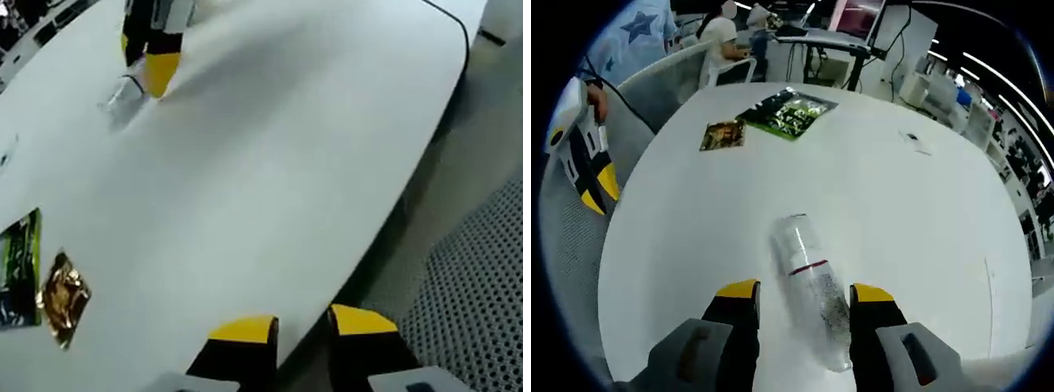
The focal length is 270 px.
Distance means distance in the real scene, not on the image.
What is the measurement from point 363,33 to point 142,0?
23.0 centimetres

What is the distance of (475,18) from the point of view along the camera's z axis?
0.788ft

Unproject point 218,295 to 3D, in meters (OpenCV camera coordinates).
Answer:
(-0.026, 0.057, 0.146)

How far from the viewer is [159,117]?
22.5cm

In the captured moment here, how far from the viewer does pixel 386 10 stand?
0.853ft

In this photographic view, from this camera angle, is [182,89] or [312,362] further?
[182,89]

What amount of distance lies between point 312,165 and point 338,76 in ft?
0.315

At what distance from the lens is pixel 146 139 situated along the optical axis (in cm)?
21.6

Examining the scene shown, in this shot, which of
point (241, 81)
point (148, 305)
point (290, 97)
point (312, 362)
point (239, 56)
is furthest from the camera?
point (239, 56)

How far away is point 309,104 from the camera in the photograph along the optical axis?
19.8cm

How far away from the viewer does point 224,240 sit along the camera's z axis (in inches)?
6.34

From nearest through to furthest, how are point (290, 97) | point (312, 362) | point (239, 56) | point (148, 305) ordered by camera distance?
point (312, 362)
point (148, 305)
point (290, 97)
point (239, 56)

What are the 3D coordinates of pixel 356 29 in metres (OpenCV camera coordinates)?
(0.099, -0.185, 0.242)

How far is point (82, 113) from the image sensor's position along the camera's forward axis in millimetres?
270

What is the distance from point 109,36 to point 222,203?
1.549 ft

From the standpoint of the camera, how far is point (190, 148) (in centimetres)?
20.0

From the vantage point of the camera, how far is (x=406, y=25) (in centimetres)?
23.7

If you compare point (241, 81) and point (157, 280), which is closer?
point (157, 280)

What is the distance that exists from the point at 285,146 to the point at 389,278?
0.110 m

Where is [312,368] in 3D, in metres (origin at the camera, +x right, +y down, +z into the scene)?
(0.023, 0.093, 0.121)

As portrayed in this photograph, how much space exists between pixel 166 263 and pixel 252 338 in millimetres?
94

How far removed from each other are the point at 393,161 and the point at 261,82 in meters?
0.131
